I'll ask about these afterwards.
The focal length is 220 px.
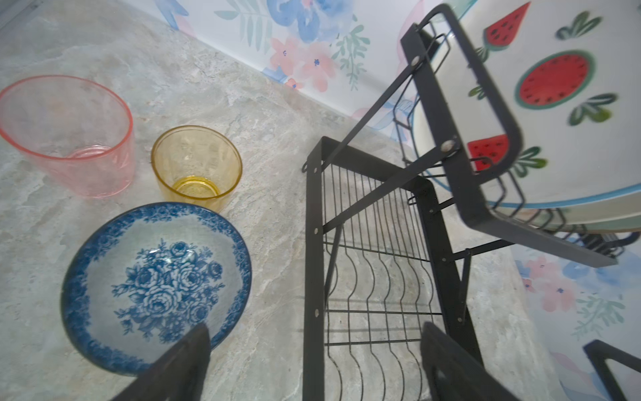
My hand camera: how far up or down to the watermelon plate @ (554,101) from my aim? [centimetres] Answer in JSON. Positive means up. {"up_cm": 7.8}
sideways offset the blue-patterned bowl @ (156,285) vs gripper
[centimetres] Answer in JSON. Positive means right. {"right_cm": -13.7}
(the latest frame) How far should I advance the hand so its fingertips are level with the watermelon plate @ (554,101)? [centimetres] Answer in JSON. {"value_cm": 11.1}
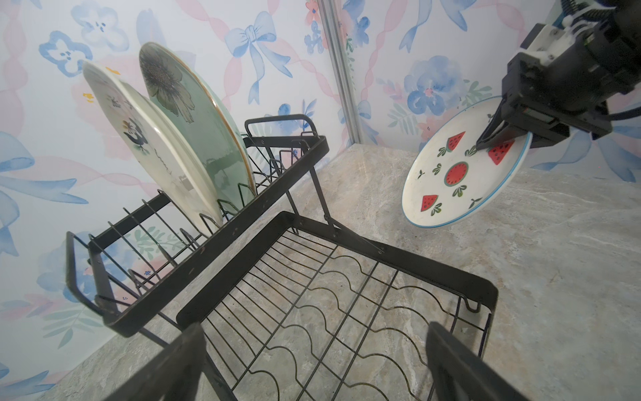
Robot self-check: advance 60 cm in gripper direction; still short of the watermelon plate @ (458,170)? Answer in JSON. {"value": false}
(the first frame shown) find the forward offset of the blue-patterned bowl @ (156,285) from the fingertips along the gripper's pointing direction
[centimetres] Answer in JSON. {"value_cm": 8.7}
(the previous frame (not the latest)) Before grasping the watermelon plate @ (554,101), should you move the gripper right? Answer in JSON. {"value": true}
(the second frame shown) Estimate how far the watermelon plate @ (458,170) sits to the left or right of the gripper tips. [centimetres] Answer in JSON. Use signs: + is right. {"right_cm": 22.2}
